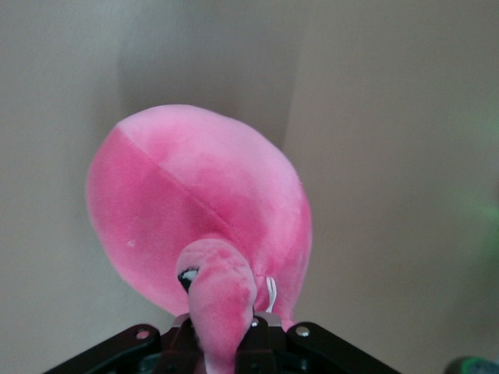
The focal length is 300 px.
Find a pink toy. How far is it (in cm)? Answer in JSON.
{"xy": [198, 204], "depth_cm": 16.3}
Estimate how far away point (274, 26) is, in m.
0.304
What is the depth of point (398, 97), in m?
0.378
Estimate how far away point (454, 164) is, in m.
0.449
